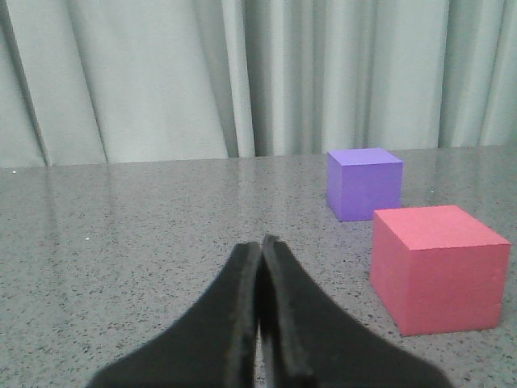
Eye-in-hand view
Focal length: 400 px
(1) With the purple block seen at [363, 177] as the destination, does the pinkish-red block seen at [440, 263] travel closer to the camera or farther from the camera?
A: closer
B: farther
Solution: B
(2) In image coordinates, must the pinkish-red block seen at [440, 263] move up or down to reach the purple block seen at [363, 177]?
A: up
B: down
Solution: A
(3) Estimate the width of the purple block seen at [363, 177]: is it below 20 cm?
A: Yes
B: No
Solution: A
